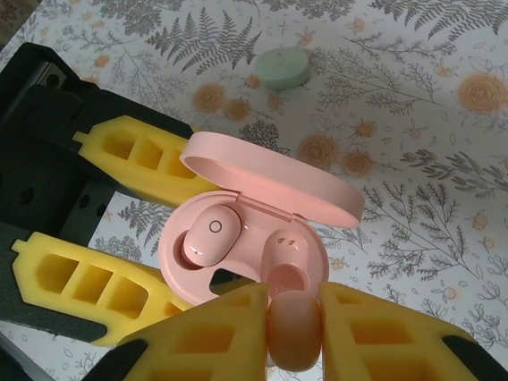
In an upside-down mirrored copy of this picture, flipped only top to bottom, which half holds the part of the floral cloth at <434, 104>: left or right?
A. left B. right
B
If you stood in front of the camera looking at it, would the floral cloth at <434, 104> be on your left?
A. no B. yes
B
